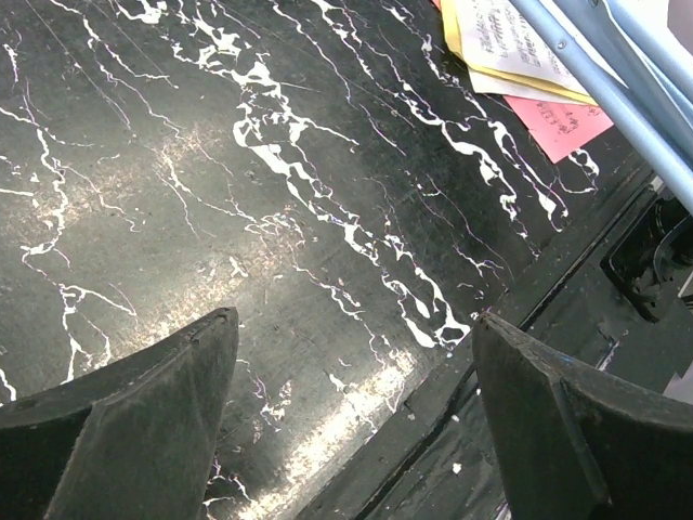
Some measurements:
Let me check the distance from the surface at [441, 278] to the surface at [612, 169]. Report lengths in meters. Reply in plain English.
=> Looks like 0.240 m.
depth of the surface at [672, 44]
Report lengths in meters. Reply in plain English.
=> The surface at [672, 44] sits about 0.239 m away.
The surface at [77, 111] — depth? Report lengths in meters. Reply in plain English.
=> Roughly 0.292 m.
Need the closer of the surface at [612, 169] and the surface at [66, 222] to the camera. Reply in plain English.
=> The surface at [66, 222] sits closer.
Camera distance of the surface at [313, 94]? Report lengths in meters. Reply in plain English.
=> Close to 0.356 m.
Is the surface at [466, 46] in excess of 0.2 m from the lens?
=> yes
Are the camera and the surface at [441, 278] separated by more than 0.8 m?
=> no
